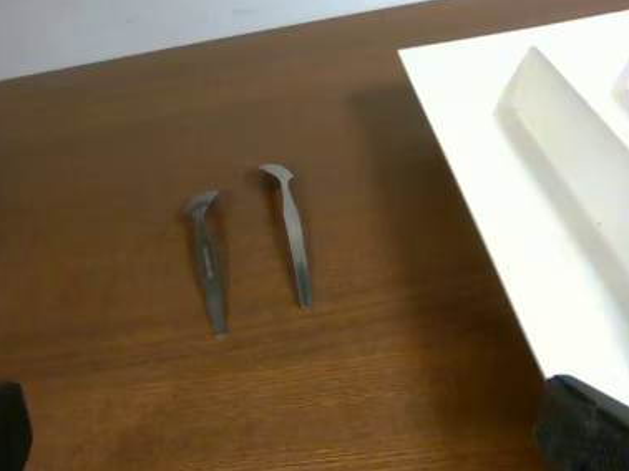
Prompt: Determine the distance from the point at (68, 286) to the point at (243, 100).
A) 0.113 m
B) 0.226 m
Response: B

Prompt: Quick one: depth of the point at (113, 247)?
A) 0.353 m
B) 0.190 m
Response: A

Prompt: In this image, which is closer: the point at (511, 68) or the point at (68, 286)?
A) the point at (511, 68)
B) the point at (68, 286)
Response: B

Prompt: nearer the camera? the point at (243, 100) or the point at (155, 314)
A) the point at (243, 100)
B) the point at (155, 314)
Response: B

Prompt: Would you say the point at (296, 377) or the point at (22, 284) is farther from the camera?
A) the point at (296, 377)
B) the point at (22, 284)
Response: B

